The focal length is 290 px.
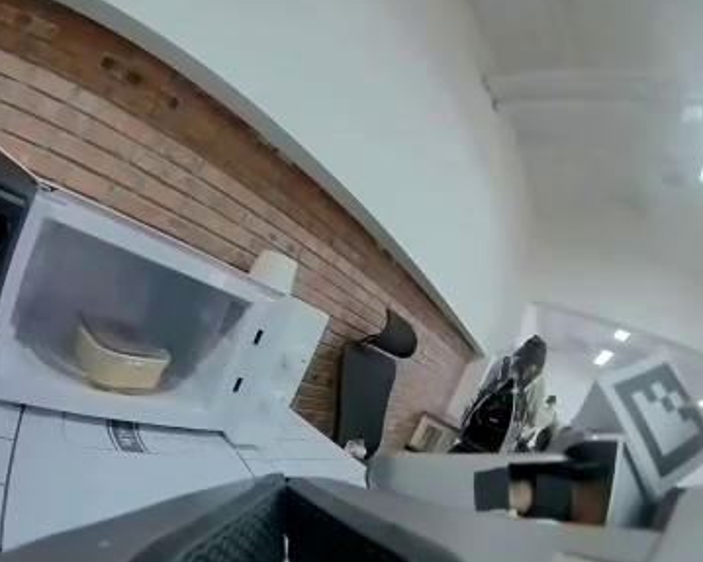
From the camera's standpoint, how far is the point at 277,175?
912 millimetres

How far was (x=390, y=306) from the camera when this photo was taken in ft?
5.11

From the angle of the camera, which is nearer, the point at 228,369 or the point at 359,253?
the point at 228,369

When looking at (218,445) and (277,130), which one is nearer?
(218,445)

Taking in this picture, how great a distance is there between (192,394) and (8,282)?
29.9 cm

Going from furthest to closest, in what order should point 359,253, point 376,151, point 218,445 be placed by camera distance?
point 359,253 > point 376,151 > point 218,445

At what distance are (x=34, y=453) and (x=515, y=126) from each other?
10.018 ft

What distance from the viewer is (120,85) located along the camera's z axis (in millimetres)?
522

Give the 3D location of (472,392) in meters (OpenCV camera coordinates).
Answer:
(1.250, 1.065, 2.841)

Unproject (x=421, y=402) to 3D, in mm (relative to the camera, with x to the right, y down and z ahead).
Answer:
(577, 919, 2213)

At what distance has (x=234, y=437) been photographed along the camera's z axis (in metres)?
0.37

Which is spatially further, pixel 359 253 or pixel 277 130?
pixel 359 253

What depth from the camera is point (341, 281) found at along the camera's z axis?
122.5 cm

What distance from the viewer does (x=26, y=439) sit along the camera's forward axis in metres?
0.15

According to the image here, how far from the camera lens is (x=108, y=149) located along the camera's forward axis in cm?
53.0

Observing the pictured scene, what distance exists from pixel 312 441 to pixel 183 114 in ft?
2.85

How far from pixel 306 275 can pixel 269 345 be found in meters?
0.68

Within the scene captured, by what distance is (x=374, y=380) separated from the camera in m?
1.33

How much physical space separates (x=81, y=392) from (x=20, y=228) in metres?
0.20

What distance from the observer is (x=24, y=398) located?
0.18 metres

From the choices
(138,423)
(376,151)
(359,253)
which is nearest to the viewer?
(138,423)

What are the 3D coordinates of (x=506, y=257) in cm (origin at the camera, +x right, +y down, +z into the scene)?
(133.8, -22.5, 257.3)

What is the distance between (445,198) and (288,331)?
4.314 feet
